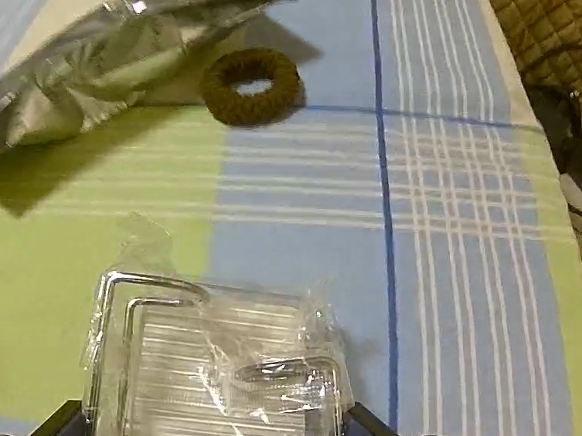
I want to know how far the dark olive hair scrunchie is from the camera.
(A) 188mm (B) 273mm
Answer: (B) 273mm
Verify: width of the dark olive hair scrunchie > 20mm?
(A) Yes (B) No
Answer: (A) Yes
